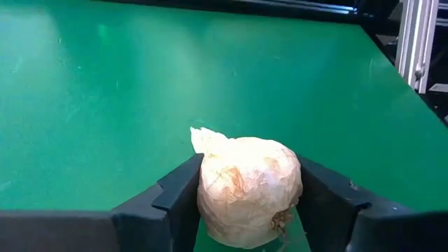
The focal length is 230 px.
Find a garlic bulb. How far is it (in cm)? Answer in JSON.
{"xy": [249, 190], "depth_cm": 7.7}
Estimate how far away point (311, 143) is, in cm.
15.1
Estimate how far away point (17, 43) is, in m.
0.19
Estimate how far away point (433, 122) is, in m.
0.17
